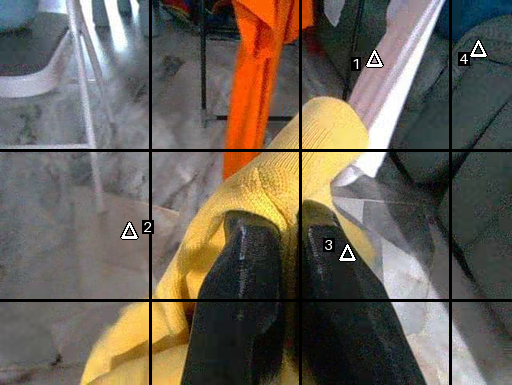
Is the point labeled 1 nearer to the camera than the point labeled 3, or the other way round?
the point labeled 3

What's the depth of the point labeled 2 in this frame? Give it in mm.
856 millimeters

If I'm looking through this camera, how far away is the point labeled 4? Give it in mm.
816 millimeters

